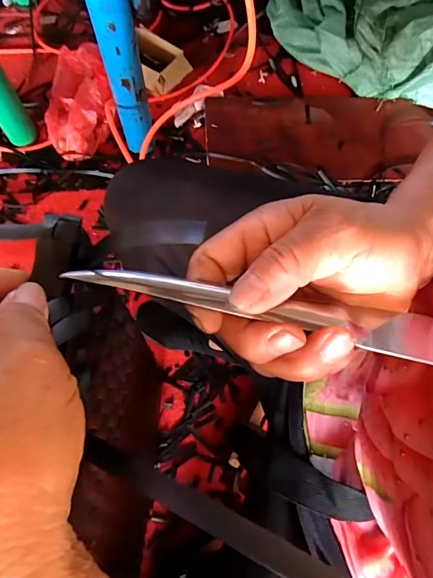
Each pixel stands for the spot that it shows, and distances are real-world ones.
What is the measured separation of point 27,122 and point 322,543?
87.9cm

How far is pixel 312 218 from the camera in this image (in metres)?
0.179

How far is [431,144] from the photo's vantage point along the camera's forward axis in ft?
0.873

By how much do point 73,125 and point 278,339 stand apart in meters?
0.834

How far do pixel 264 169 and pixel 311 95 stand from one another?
246 millimetres

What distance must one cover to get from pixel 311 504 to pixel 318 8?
1.034m

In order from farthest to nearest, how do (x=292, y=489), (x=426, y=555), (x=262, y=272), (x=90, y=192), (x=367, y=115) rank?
(x=367, y=115), (x=90, y=192), (x=292, y=489), (x=426, y=555), (x=262, y=272)

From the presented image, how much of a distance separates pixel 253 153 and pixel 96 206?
13.84 inches

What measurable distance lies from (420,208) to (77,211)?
75.7 centimetres

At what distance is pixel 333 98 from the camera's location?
947mm

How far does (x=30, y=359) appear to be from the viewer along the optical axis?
0.122 meters

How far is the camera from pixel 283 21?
96.9 centimetres

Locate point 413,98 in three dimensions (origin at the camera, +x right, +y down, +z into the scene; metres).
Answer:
(0.460, -0.448, 0.959)

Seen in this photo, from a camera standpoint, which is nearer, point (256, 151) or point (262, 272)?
point (262, 272)

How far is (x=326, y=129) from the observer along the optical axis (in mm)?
925

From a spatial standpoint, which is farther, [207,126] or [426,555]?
[207,126]

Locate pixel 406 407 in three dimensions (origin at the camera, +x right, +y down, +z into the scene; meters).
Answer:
(0.101, 0.062, 0.233)

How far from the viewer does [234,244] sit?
0.629 ft

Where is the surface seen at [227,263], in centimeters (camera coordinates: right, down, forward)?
(0.5, -1.3, 19.3)

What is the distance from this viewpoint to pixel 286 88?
38.40 inches

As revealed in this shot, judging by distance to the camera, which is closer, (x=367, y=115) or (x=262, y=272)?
(x=262, y=272)

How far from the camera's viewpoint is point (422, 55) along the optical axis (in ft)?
2.979

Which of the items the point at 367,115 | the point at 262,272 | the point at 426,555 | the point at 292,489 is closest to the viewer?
the point at 262,272
